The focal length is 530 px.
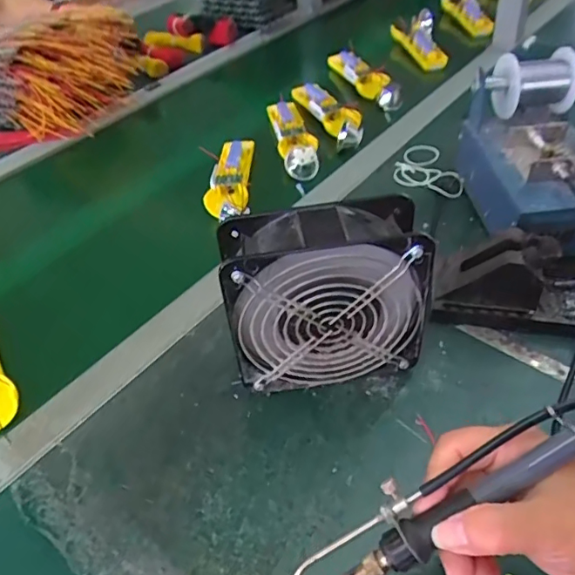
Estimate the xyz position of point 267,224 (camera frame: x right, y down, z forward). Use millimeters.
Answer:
(-15, -46, 387)

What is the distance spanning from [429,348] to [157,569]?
0.276m

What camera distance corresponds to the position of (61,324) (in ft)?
4.362

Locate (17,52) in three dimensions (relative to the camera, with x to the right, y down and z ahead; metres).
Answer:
(-0.394, -0.343, 0.773)

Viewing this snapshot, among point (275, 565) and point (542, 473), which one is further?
point (275, 565)

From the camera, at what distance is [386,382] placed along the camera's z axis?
447 millimetres

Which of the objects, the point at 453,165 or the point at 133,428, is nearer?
the point at 133,428

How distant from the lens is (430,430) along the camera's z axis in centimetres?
41.4

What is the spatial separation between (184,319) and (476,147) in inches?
14.66

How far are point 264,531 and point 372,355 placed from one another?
153 mm

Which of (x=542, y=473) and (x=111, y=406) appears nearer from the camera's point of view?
(x=542, y=473)

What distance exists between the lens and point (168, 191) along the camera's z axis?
1.145 meters

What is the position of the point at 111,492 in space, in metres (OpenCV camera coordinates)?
(-0.131, 0.153, 0.394)

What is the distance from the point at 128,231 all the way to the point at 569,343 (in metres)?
0.955

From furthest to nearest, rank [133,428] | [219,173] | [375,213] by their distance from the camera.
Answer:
[219,173] > [133,428] > [375,213]

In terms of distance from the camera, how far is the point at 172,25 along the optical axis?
1.076 m

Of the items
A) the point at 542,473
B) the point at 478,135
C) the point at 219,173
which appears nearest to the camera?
the point at 542,473

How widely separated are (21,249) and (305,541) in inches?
42.93

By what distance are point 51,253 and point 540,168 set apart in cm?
107.3

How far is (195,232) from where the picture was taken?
118.4 cm

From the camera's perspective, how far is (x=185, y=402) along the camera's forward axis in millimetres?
445

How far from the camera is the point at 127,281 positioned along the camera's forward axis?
4.117ft

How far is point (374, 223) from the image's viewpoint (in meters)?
0.384
